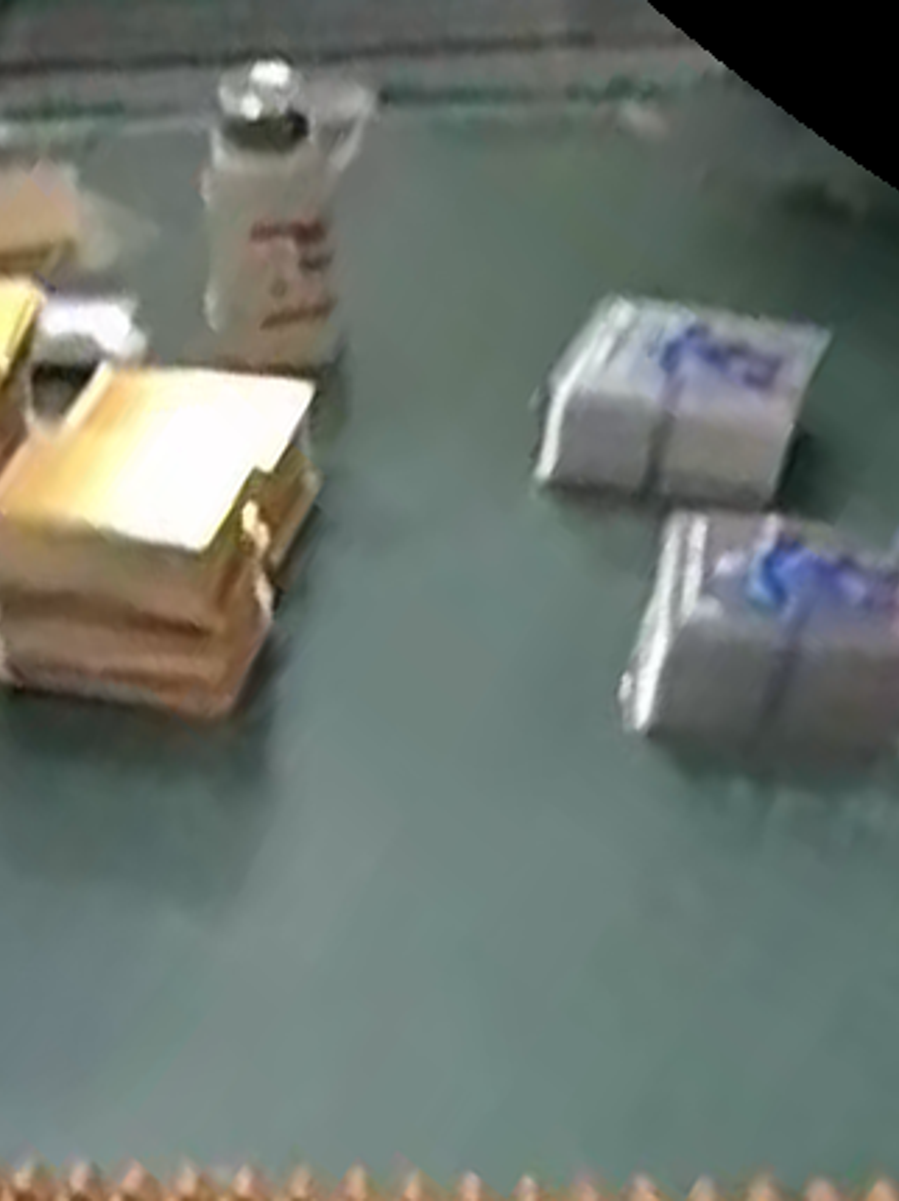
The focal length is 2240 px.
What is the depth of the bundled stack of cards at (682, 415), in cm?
91.0
